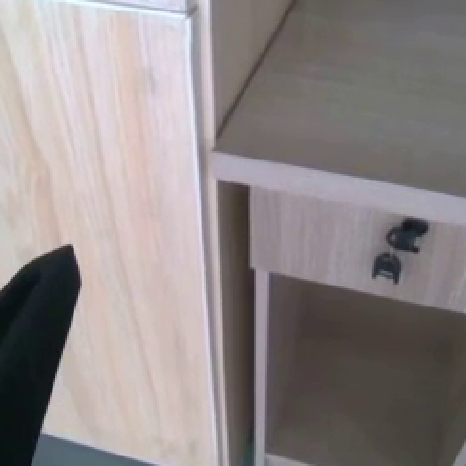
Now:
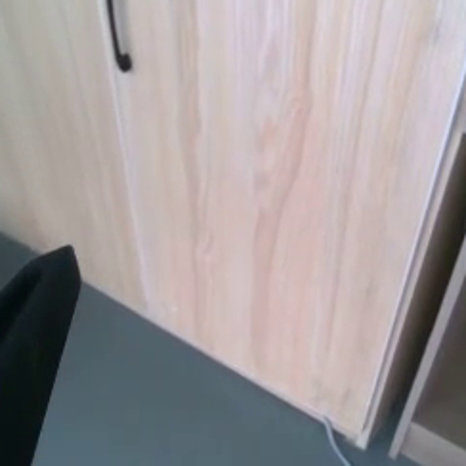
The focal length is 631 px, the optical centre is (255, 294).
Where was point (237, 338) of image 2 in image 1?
[64, 414]
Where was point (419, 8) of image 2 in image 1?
[123, 57]
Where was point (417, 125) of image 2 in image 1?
[164, 177]
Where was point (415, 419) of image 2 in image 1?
[269, 451]
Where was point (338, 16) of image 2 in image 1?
[42, 75]
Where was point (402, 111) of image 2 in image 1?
[144, 166]
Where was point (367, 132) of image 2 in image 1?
[117, 192]
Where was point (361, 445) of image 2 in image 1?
out of view
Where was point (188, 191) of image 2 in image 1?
out of view
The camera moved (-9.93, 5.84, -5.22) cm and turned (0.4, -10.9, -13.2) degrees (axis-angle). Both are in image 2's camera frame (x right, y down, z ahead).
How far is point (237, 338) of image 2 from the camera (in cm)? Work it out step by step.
In image 1: (64, 414)
Lens distortion: small
Without the rotation = (64, 414) rotated by (-0.4, 10.9, 13.2) degrees = (167, 382)
Disparity in x = 167 - 237 = -70 px
Pixels from centre = 167 - 255 = -88 px
Depth = (focal length * move right - pixels from centre * move ahead) / disparity = (631 * (-9.93) - (-88) * (-5.22)) / (-70) = (-6265.83 - 459.36) / (-70) = -6725.19 / (-70) = 96.1 cm
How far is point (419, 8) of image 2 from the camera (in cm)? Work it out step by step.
In image 1: (123, 57)
Lens distortion: small
Without the rotation = (123, 57) rotated by (-0.4, 10.9, 13.2) degrees = (300, 55)
Disparity in x = 300 - 419 = -119 px
Pixels from centre = 300 - 255 = 45 px
Depth = (focal length * move right - pixels from centre * move ahead) / disparity = (631 * (-9.93) - 45 * (-5.22)) / (-119) = (-6265.83 - (-234.9)) / (-119) = -6030.93 / (-119) = 50.7 cm
